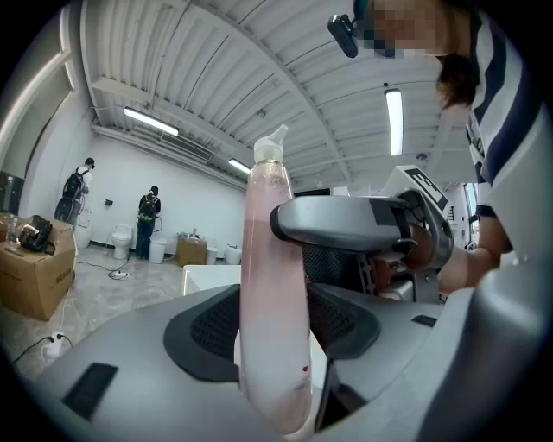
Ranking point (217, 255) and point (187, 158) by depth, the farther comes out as point (217, 255).
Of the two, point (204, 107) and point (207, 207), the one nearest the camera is point (204, 107).
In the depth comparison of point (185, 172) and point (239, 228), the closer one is point (185, 172).
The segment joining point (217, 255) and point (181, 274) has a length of 1.86 m.
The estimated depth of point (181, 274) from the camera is 2.01 m.
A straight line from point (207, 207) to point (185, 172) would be 1.20 m long.
